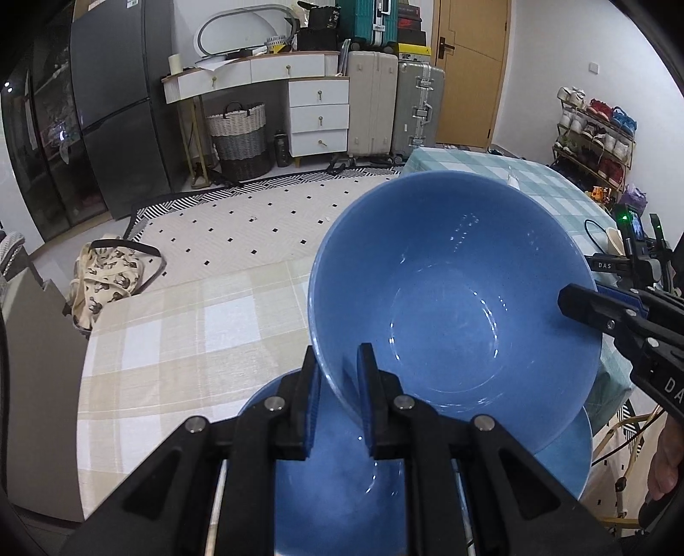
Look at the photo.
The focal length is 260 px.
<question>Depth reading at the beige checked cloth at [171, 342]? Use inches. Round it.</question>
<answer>12</answer>
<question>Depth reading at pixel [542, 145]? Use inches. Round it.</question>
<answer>64</answer>
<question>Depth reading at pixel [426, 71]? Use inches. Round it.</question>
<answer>45</answer>
